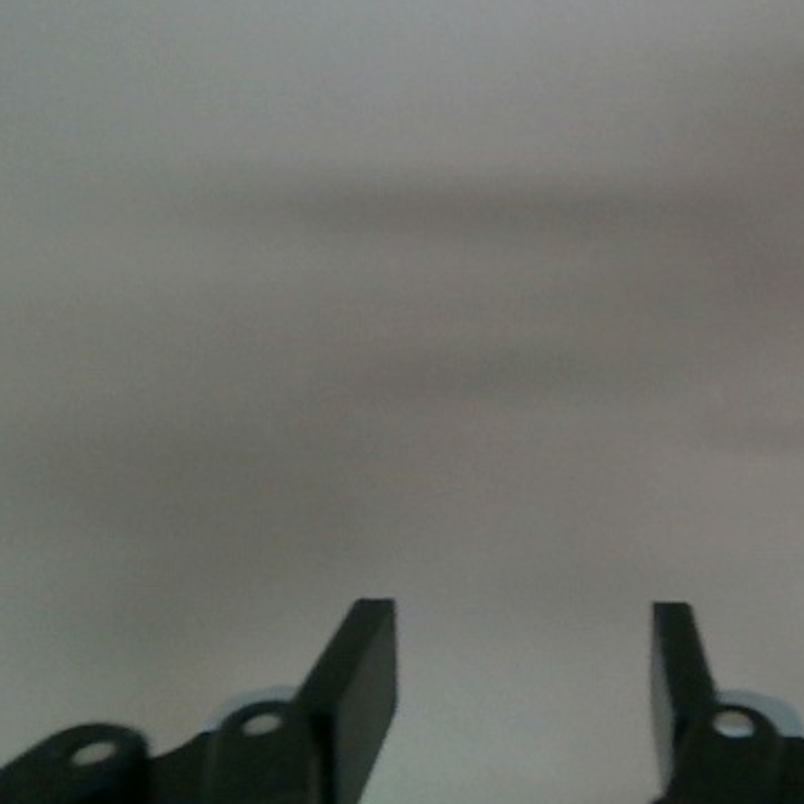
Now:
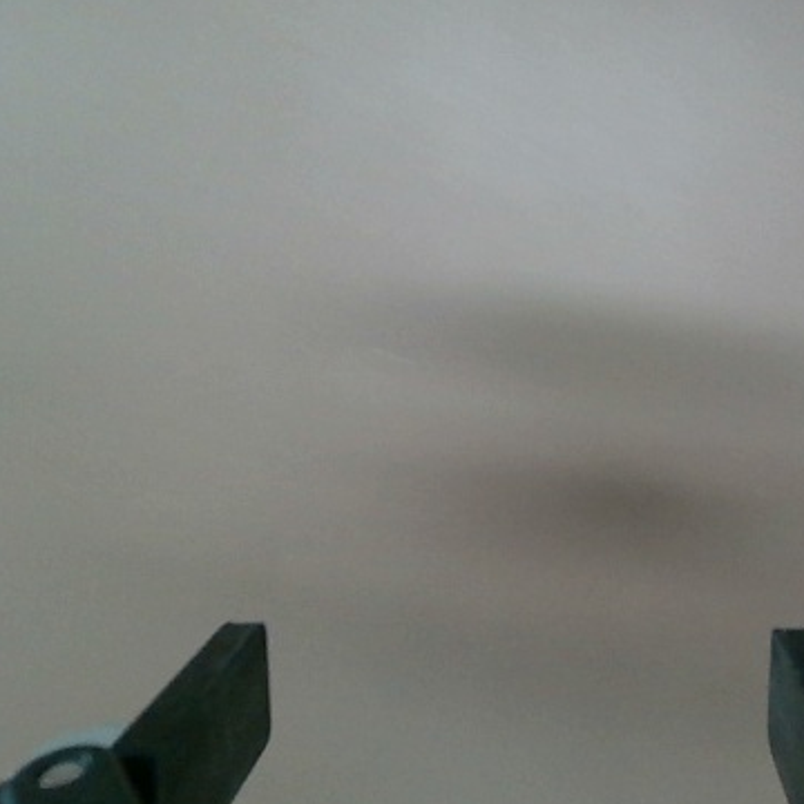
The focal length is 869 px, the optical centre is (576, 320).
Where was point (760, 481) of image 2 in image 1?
[737, 61]
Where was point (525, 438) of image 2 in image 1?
[531, 43]
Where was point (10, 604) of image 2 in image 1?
[58, 271]
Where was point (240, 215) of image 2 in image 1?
out of view
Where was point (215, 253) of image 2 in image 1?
out of view
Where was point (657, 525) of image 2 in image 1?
[653, 113]
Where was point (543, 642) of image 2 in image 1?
[563, 232]
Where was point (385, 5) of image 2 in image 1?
out of view
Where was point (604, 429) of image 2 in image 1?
[600, 27]
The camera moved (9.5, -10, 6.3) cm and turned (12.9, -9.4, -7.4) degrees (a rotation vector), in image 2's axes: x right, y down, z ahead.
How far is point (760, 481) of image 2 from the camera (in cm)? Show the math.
Same point in image 1: (737, 61)
Lens distortion: small
With the camera's turn undone = (737, 61) rotated by (-12.9, 9.4, 7.4) degrees = (902, 289)
Parallax in y = 289 - 481 = -192 px
Pixels from centre = 289 - 320 = -31 px
Depth = (focal length × move down - pixels from centre × move ahead) / parallax = (869 × (-10) - (-31) × 6.3) / (-192) = (-8690 - (-195.3)) / (-192) = -8494.7 / (-192) = 44.2 cm
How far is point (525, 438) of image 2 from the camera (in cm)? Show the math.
Same point in image 1: (531, 43)
Lens distortion: small
With the camera's turn undone = (531, 43) rotated by (-12.9, 9.4, 7.4) degrees = (696, 252)
Parallax in y = 252 - 438 = -186 px
Pixels from centre = 252 - 320 = -68 px
Depth = (focal length × move down - pixels from centre × move ahead) / parallax = (869 × (-10) - (-68) × 6.3) / (-186) = (-8690 - (-428.4)) / (-186) = -8261.6 / (-186) = 44.4 cm
